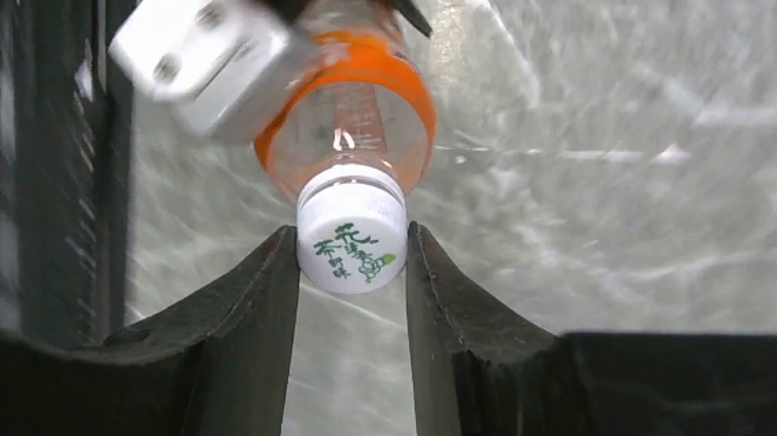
what move in the camera's directions, left/right, up/down and forward/back, gets the white cap seen at (352, 222) to where the bottle seen at (346, 152) is?
Left: 2 mm, up: 18 mm, forward: 25 mm.
Suppose the fingers open to 64 mm. Is the white cap seen at (352, 222) too wide to slip between them?
No.
